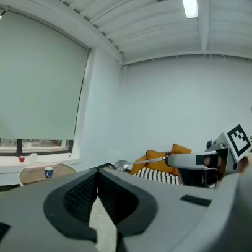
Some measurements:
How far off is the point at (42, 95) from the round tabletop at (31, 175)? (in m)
1.065 metres.

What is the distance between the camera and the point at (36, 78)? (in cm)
79.7 centimetres.

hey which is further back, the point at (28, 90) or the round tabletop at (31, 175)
The point at (28, 90).

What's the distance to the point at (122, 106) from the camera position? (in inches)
92.2 inches.

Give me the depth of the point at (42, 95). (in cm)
92.0 centimetres.

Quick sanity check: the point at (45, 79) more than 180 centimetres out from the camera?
No.

